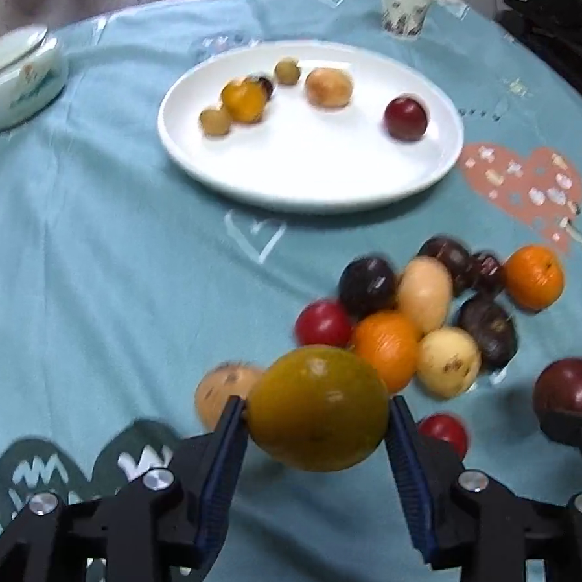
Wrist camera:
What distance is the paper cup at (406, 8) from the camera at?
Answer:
40.2 cm.
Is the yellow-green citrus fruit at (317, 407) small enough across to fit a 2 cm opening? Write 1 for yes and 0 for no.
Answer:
0
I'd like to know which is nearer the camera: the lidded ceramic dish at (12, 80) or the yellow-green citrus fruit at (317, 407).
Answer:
The yellow-green citrus fruit.
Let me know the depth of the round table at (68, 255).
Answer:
24.4 cm.
